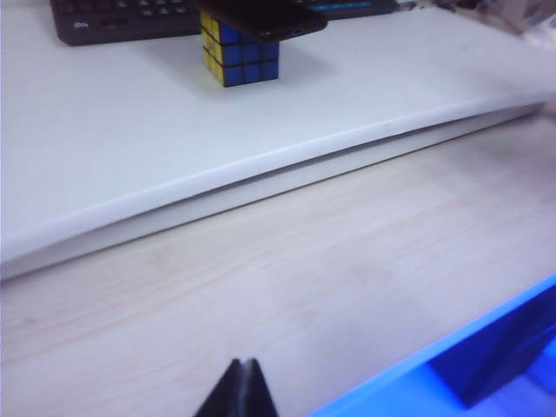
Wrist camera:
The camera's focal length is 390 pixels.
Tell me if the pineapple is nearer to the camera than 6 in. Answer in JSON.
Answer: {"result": null}
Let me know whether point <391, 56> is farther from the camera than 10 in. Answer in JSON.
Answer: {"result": true}
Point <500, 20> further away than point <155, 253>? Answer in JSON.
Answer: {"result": true}
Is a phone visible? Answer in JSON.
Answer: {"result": true}
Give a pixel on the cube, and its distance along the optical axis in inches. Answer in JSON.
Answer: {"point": [241, 54], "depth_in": 14.3}
